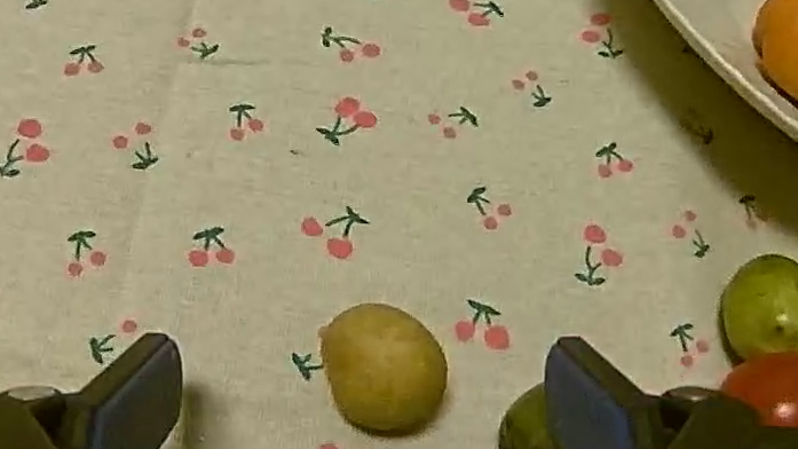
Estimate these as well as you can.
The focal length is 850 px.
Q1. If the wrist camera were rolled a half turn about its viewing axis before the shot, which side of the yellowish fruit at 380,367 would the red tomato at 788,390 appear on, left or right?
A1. left

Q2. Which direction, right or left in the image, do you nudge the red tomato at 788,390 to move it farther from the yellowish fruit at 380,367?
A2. right

